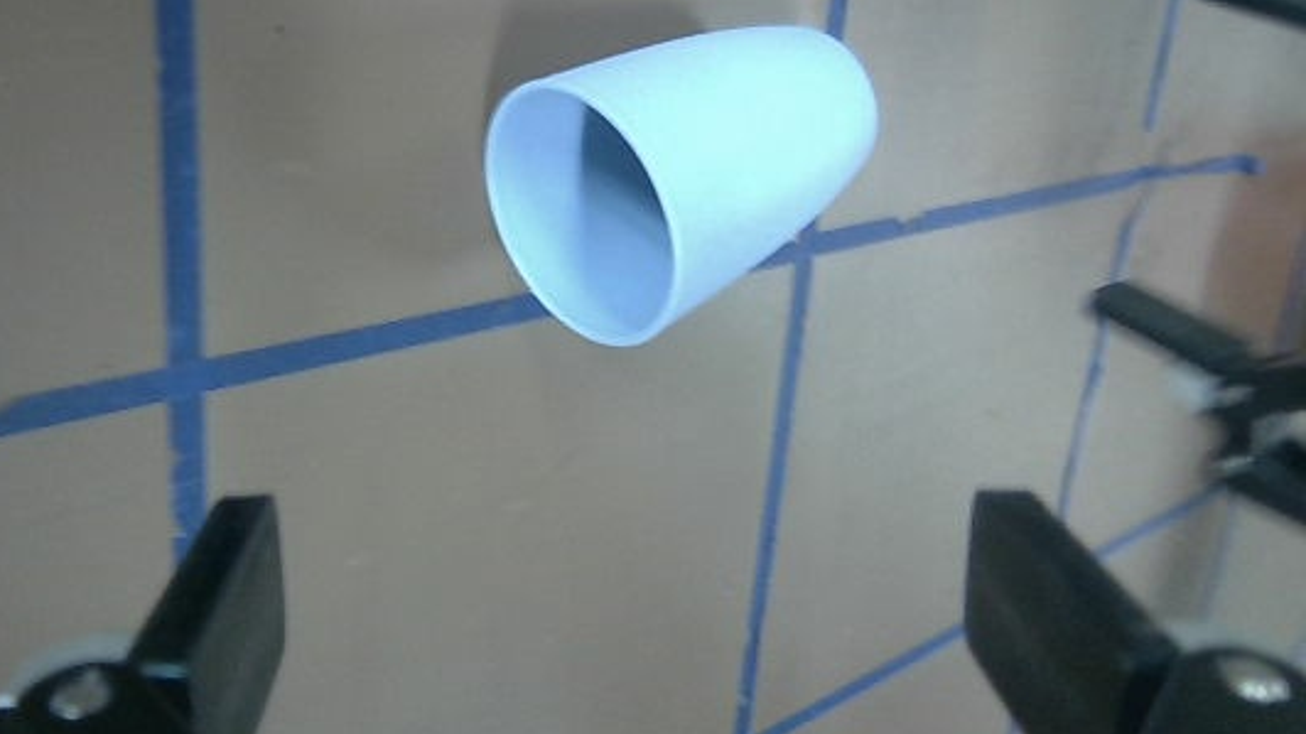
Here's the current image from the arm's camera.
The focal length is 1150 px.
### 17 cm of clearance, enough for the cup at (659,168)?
Yes.

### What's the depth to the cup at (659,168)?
Roughly 28.7 cm.

